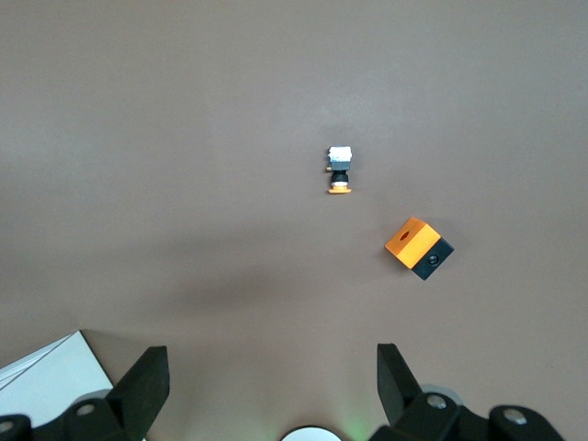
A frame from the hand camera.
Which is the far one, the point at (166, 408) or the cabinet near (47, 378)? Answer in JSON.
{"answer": "point at (166, 408)"}
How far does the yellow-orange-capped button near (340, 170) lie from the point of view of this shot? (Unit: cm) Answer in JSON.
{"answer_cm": 59.2}
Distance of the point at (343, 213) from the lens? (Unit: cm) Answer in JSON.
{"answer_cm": 63.1}
